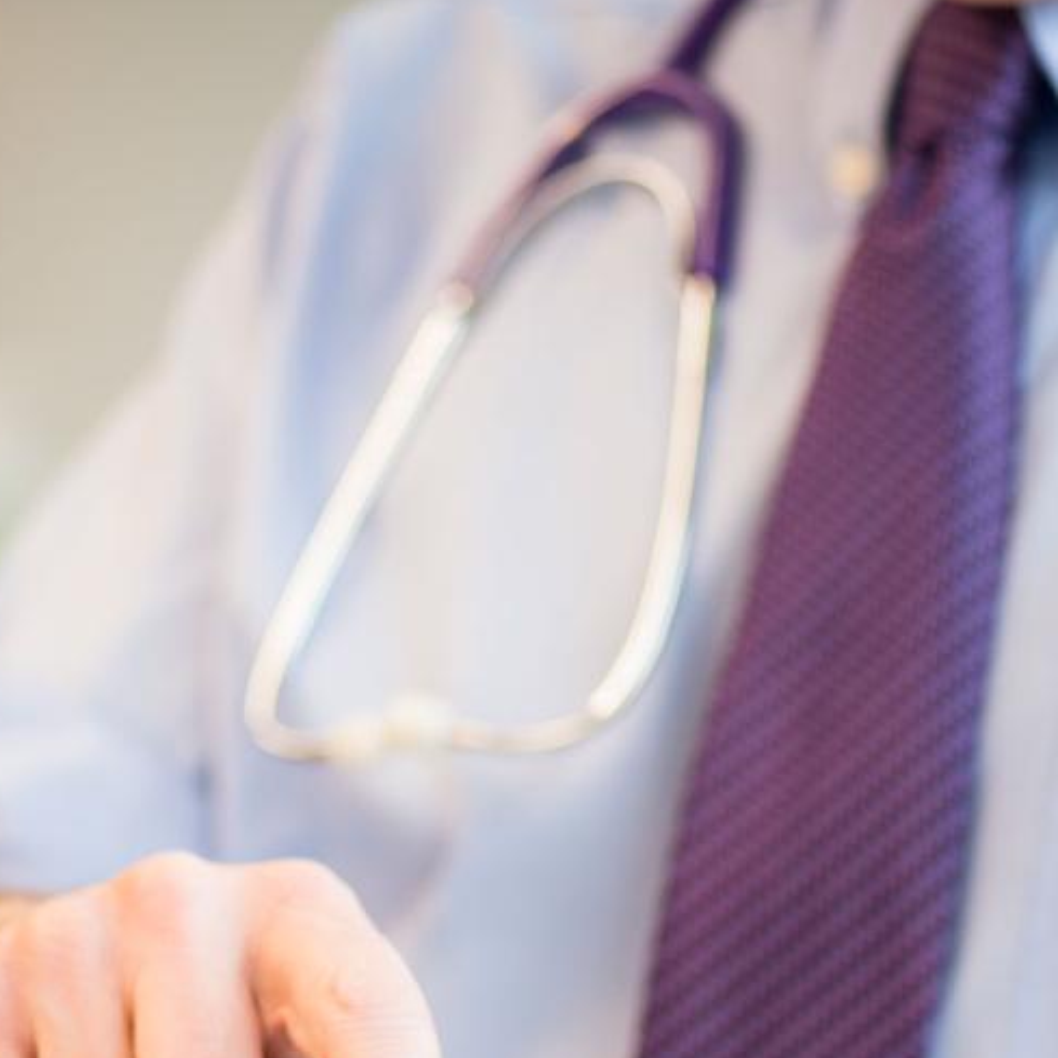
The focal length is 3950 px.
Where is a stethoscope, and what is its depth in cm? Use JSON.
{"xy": [440, 349], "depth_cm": 102.6}
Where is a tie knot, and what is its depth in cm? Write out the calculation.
Pixel: (968, 76)
Opposite edges: (907, 146), (1015, 9)
Size in pixels = √((1015 - 907)² + (146 - 9)²) = 174 px
True size ≈ 4.2 cm
Depth = focal length × true size / size in pixels = 3950 × 4.2 / 174 = 95.3 cm
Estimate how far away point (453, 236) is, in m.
1.069
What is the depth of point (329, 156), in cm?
107.2
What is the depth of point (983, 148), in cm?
94.1
